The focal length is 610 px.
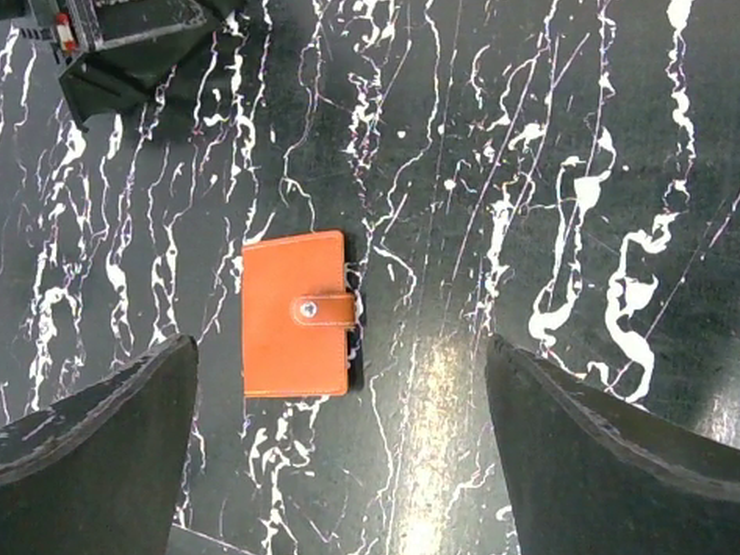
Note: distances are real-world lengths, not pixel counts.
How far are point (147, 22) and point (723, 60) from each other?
0.328 m

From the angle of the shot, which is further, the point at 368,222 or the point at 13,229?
the point at 13,229

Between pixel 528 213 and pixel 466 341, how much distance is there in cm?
8.2

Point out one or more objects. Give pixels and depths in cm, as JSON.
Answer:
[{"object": "card holder", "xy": [294, 316], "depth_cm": 38.4}]

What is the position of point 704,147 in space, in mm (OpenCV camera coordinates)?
(171, -66, 316)

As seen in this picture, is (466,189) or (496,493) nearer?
(496,493)

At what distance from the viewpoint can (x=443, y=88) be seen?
0.386 metres

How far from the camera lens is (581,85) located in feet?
1.141

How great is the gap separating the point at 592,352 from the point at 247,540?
25.8 centimetres

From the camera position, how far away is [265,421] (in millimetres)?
416

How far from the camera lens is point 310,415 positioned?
40.1 cm

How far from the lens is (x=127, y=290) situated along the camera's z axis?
491 millimetres

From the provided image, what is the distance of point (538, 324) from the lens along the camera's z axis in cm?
34.3

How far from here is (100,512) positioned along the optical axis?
90 mm

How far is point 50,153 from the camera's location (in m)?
0.556

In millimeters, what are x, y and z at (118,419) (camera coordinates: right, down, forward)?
(-40, 23, 97)

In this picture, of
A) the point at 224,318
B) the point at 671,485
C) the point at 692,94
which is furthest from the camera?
the point at 224,318

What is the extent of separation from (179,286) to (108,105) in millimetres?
163
